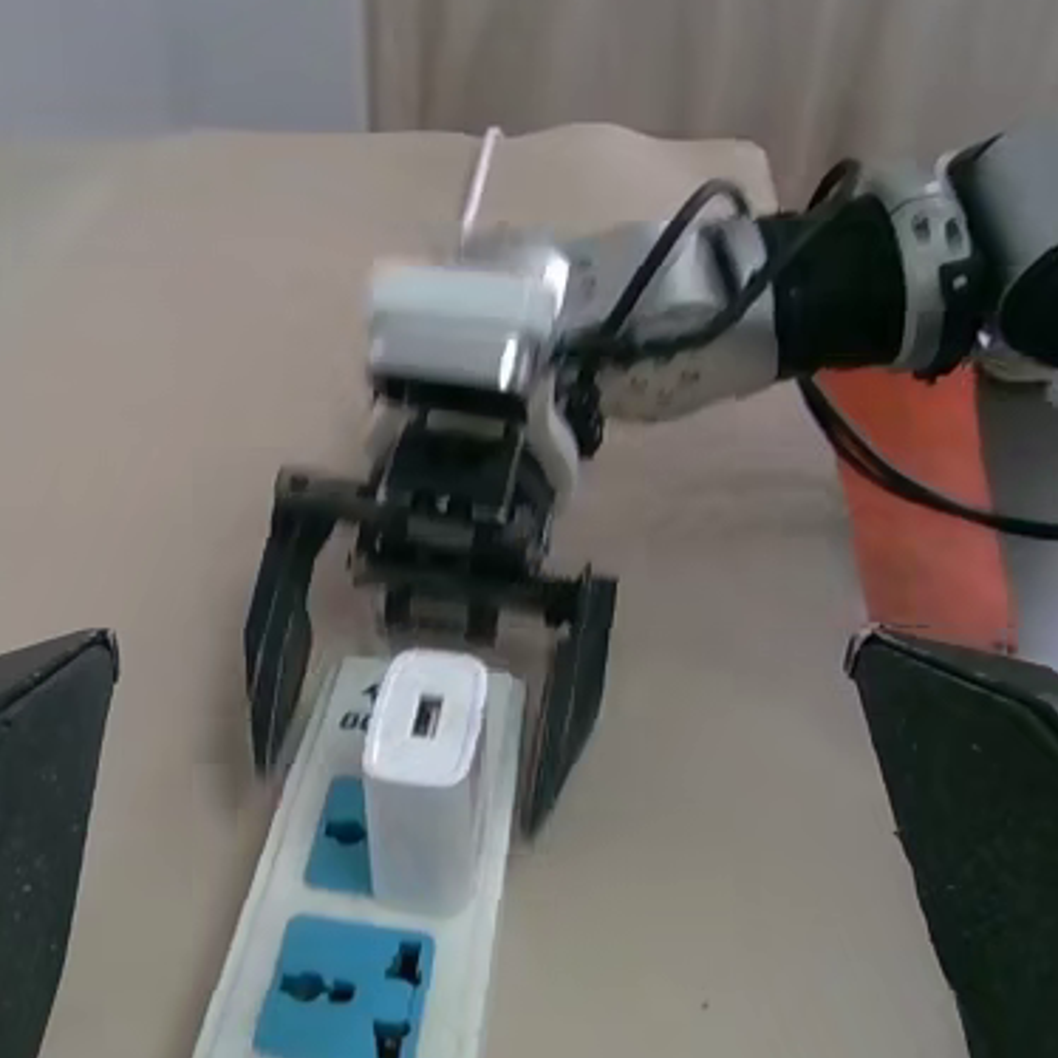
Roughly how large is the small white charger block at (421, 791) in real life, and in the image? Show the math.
Actual span ≈ 6.4 cm
Opposite edges: (416, 909), (427, 651)
Span in the image = √((427 - 416)² + (909 - 651)²) = 258 px
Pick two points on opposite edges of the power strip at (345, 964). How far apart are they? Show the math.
Actual span ≈ 6.3 cm
Opposite edges: (231, 949), (489, 985)
Span in the image = √((489 - 231)² + (985 - 949)²) = 260 px
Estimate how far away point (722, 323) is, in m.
0.346
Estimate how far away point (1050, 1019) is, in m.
0.073
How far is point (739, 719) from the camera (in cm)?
33.6
